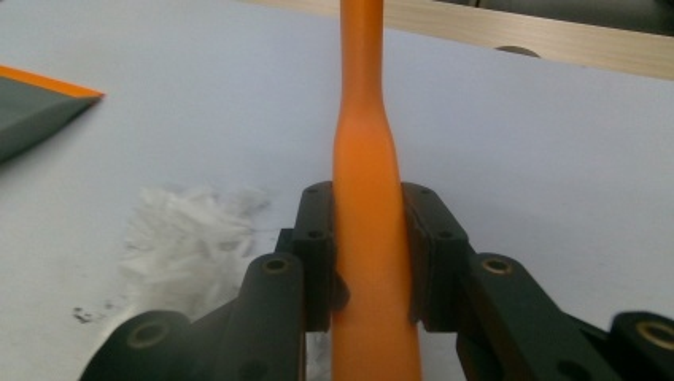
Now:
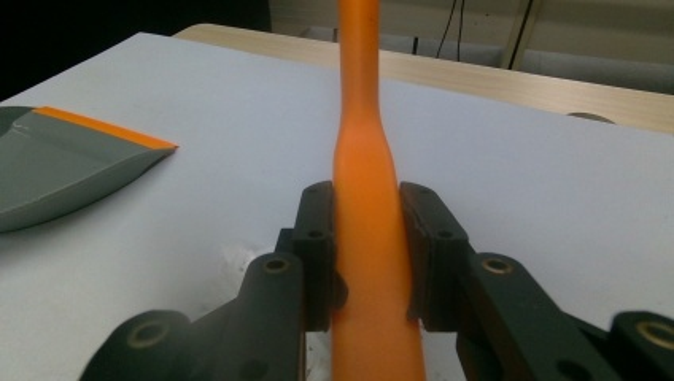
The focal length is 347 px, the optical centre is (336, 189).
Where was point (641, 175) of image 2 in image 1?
[548, 108]
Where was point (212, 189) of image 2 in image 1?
[139, 136]
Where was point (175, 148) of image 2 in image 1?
[101, 96]
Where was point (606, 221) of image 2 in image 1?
[508, 152]
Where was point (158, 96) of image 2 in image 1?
[83, 40]
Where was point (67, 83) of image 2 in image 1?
out of view
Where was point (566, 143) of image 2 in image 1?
[487, 79]
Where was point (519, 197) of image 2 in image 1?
[433, 133]
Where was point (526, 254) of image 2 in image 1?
[431, 185]
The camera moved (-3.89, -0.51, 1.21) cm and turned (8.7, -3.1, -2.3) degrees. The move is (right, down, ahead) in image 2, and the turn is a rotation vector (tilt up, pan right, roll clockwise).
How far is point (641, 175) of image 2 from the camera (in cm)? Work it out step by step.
In image 1: (548, 108)
Lens distortion: small
Without the rotation = (548, 108) rotated by (-8.7, 3.1, 2.3) degrees = (572, 169)
Shift in x = 572 - 641 = -69 px
Pixels from centre = 572 - 336 = 236 px
Depth = (focal length * move right - pixels from centre * move ahead) / shift = (347 * (-3.89) - 236 * 1.21) / (-69) = (-1349.83 - 285.56) / (-69) = -1635.39 / (-69) = 23.7 cm
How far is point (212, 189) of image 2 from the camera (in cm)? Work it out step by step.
In image 1: (139, 136)
Lens distortion: small
Without the rotation = (139, 136) rotated by (-8.7, 3.1, 2.3) degrees = (167, 183)
Shift in x = 167 - 212 = -45 px
Pixels from centre = 167 - 336 = -169 px
Depth = (focal length * move right - pixels from centre * move ahead) / shift = (347 * (-3.89) - (-169) * 1.21) / (-45) = (-1349.83 - (-204.49)) / (-45) = -1145.34 / (-45) = 25.5 cm
